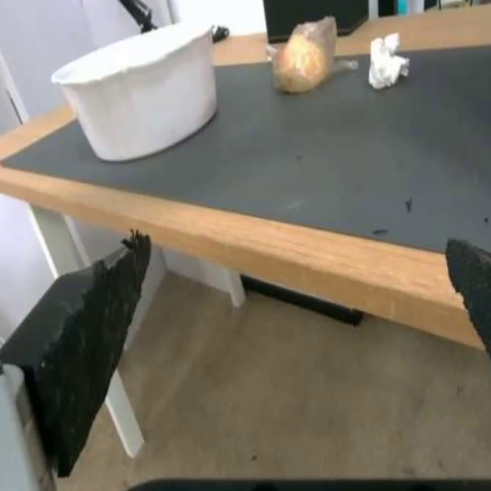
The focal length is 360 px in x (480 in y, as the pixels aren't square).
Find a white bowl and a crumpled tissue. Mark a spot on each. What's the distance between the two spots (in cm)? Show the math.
White bowl: at (137, 86), depth ~ 42.1 cm
Crumpled tissue: at (386, 61), depth ~ 46.5 cm
Difference in the image plane ~ 31.3 cm
Depth difference = 46.5 - 42.1 = 4.4 cm
Distance = sqrt(difference in the image plane**2 + depth difference**2) = sqrt(31.3**2 + 4.4**2) = 31.6 cm
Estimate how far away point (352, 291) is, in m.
0.252
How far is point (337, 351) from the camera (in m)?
1.225
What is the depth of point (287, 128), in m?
0.449
